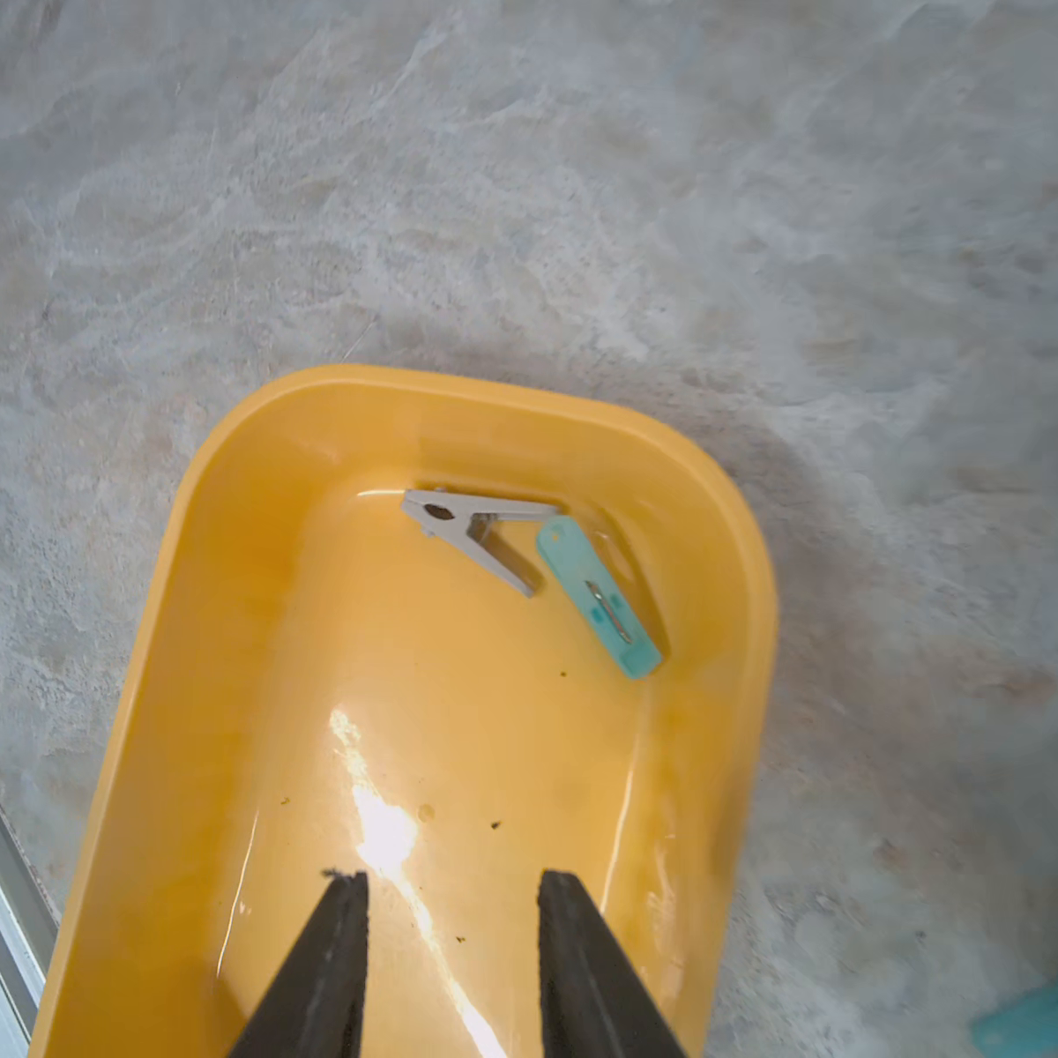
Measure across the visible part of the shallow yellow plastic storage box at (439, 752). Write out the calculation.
Real size: about 16.5 cm
Opposite edges: (123, 694), (745, 809)
Size in the image = sqrt((745 - 123)^2 + (809 - 694)^2) = 633 px
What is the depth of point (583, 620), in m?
0.205
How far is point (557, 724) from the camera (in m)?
0.202
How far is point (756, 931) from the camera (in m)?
0.185
